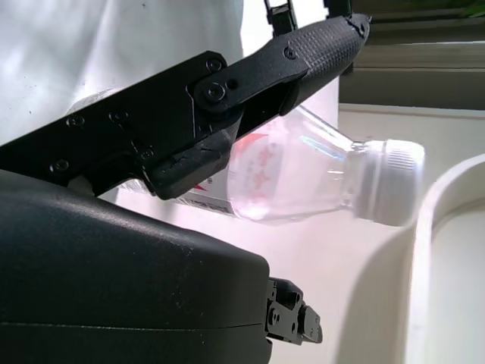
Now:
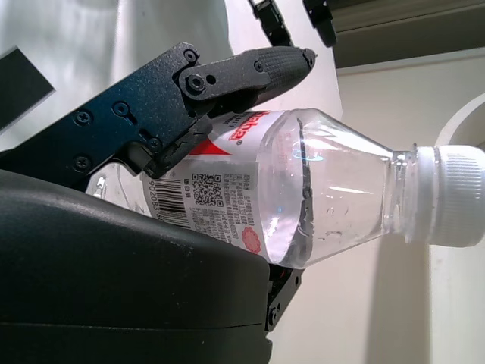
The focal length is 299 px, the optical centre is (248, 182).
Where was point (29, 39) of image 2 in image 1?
out of view
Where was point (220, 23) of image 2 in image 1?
[238, 31]
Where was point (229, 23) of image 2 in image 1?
[248, 33]
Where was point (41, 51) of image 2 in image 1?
out of view
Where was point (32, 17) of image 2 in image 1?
out of view
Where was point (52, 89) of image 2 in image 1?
out of view
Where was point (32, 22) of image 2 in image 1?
out of view
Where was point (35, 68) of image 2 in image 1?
out of view
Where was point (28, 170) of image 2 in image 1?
on the gripper
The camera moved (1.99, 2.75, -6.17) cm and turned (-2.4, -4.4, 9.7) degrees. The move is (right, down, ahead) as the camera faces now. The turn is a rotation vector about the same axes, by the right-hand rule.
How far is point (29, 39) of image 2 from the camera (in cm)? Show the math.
In image 1: out of view, so can't triangulate
Estimated depth ≈ 18.4 cm
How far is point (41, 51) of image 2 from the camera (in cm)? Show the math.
In image 1: out of view, so can't triangulate
Estimated depth ≈ 18.9 cm
